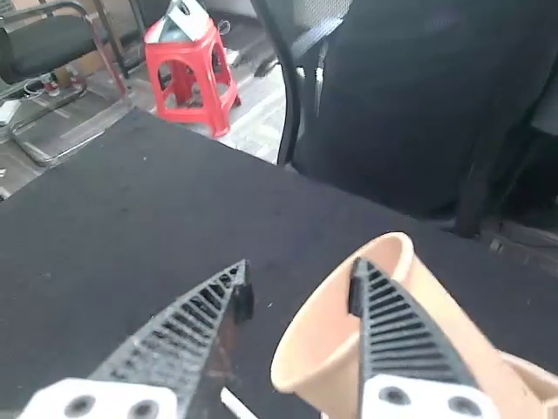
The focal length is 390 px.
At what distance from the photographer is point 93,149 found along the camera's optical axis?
1.670 feet

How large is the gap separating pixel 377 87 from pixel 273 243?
33.2cm

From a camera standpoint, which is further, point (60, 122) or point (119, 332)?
point (60, 122)

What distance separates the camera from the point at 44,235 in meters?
0.43

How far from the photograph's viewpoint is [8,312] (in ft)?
1.24

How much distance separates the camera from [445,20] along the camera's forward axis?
0.50 m

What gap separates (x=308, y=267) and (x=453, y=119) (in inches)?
13.91

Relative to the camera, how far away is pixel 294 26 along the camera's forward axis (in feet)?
2.32

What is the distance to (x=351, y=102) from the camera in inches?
24.95

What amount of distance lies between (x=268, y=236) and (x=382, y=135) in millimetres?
332

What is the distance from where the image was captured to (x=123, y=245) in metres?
0.41

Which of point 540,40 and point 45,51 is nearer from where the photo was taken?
point 540,40

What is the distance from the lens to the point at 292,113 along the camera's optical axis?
78.3cm

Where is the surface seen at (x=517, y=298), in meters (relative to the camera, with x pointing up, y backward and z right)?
(-0.075, -0.334, 0.194)

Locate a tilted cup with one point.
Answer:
(331, 358)

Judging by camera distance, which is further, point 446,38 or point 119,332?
point 446,38

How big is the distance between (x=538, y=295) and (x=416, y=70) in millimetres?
343

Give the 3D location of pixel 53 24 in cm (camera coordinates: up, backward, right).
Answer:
(67.4, -143.3, -85.4)
